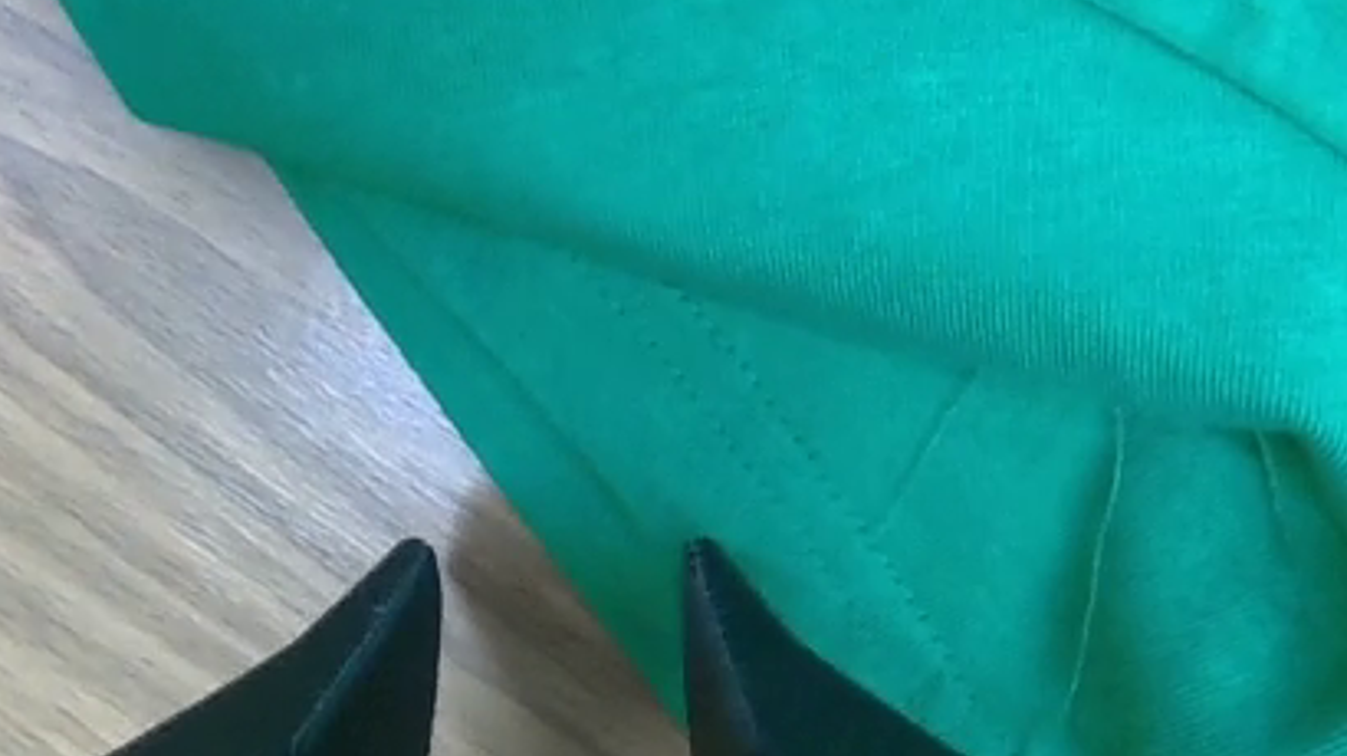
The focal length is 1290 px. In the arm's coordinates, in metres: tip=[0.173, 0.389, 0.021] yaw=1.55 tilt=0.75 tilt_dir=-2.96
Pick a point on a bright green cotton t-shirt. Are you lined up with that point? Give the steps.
Bright green cotton t-shirt: at (967, 113)
Spot straight below the gripper: (567, 556)
Offset right in the image ≈ 0.045 m
Offset up in the image ≈ 0.050 m
Image right, in the arm's axes = (cos(yaw), sin(yaw)) = (cos(1.55), sin(1.55)) = (0.021, 1.000)
Image up, in the arm's axes = (-sin(yaw), cos(yaw)) = (-1.000, 0.021)
Move = offset right · image right + offset up · image up = 0.045 · (0.021, 1.000) + 0.050 · (-1.000, 0.021) = (-0.049, 0.046) m
Goal = tip + move = (0.173, 0.389) + (-0.049, 0.046) = (0.124, 0.435) m
Length of the move = √((-0.049)² + 0.046²) = 0.067 m
Lined up (within 0.02 m)? 0.067 ≥ 0.02, so no
